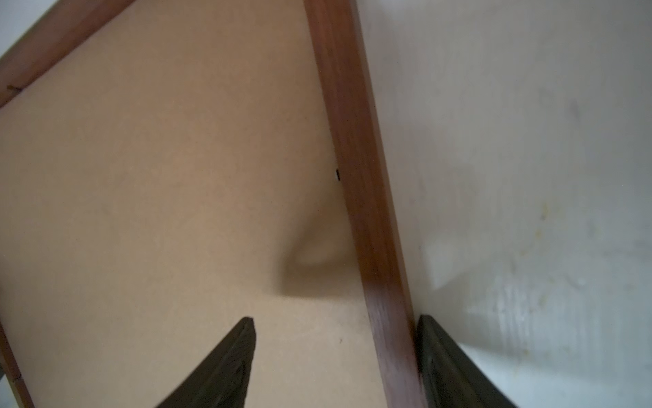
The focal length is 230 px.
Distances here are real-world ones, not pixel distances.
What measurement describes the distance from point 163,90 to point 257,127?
0.05 metres

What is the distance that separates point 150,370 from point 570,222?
24.4cm

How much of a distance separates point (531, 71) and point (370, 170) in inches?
2.23

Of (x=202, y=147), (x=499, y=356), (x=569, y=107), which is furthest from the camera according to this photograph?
(x=202, y=147)

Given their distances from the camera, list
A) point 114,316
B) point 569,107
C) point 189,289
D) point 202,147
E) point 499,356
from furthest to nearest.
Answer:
point 114,316 → point 189,289 → point 202,147 → point 499,356 → point 569,107

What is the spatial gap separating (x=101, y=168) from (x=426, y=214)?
18.0cm

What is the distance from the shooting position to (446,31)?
0.07 metres

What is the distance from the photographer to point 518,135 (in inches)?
2.85

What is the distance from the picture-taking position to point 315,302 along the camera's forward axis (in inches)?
4.37

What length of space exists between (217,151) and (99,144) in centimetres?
8.5

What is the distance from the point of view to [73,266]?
174mm

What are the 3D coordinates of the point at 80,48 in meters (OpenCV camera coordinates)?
(-0.130, -0.077, 0.126)

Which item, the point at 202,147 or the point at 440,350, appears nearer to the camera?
the point at 440,350

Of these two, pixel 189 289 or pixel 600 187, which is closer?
pixel 600 187

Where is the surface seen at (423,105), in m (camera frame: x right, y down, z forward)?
(0.035, -0.033, 0.081)

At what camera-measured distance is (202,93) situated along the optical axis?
0.10 meters

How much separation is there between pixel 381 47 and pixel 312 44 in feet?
0.08

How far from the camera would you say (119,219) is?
144 millimetres

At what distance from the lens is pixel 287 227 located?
107mm

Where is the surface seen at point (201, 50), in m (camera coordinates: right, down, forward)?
(-0.053, -0.062, 0.100)

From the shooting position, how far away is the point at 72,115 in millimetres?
140

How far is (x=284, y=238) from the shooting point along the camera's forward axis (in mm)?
109

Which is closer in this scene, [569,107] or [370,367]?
[569,107]
